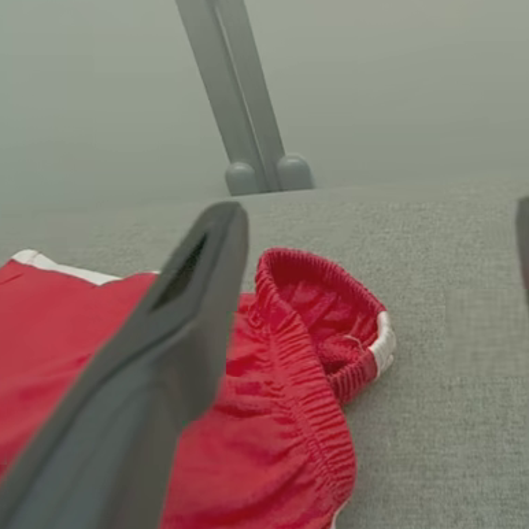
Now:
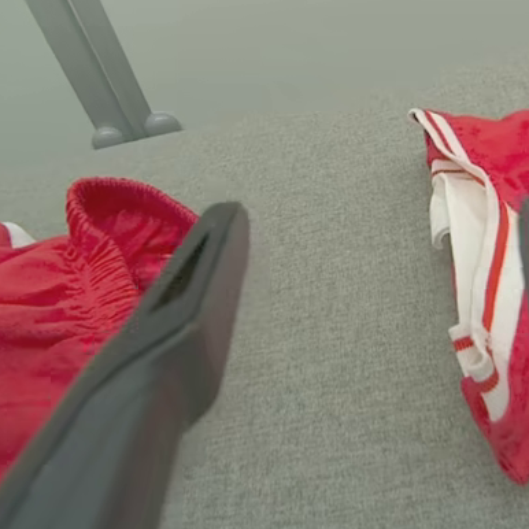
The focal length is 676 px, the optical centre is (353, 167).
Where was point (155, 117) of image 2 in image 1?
[288, 159]
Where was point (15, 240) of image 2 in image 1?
hidden
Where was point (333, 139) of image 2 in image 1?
[495, 227]
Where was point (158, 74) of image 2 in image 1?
[294, 119]
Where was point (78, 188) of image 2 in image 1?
[268, 256]
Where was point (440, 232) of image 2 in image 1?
out of view
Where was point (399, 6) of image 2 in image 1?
out of view
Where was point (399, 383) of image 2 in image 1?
out of view
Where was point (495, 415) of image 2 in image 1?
out of view
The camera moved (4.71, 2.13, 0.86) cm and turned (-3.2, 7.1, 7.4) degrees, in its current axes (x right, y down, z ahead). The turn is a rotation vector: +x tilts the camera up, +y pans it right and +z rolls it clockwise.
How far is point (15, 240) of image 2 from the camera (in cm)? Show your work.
Match in image 1: hidden, so can't triangulate
Depth ≈ 34.6 cm
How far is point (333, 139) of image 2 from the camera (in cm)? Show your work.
Match in image 1: (495, 227)
Lens distortion: small
With the camera's turn undone = (495, 227) rotated by (3.2, -7.1, -7.4) degrees = (413, 175)
Shift in x = 413 - 333 = 80 px
Pixels from centre = 413 - 353 = 60 px
Depth = (focal length * move right - pixels from centre * move ahead) / shift = (676 * 4.71 - 60 * 0.86) / 80 = (3183.96 - 51.6) / 80 = 3132.36 / 80 = 39.2 cm
